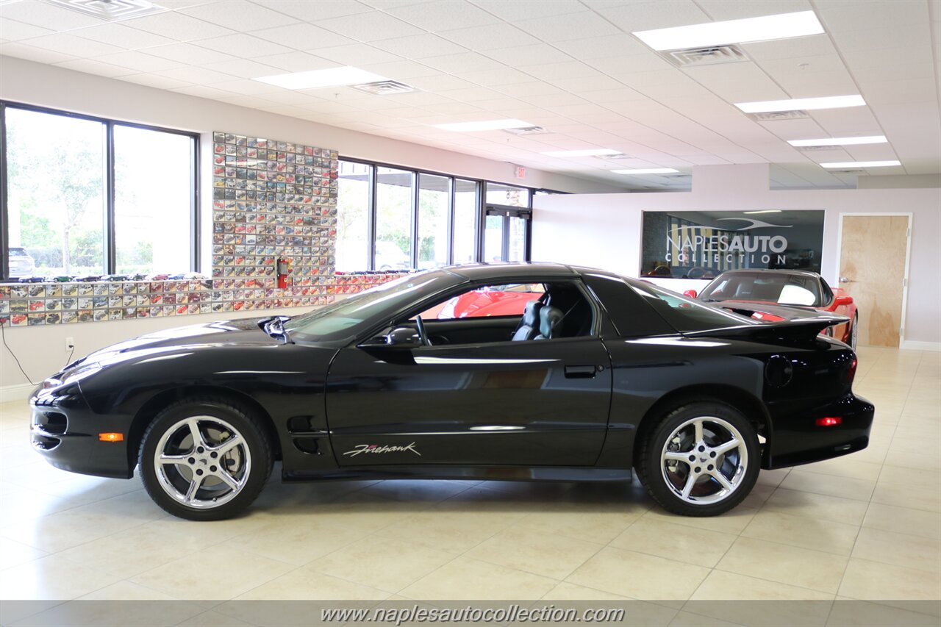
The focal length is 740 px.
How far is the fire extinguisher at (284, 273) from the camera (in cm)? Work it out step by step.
Opposite edges: (283, 257), (283, 289)
True span ≈ 40.2 cm
Span in the image = 289 - 257 = 32 px
Distance = focal length · true span / span in the image = 740 · 40.2 / 32 = 929.6 cm
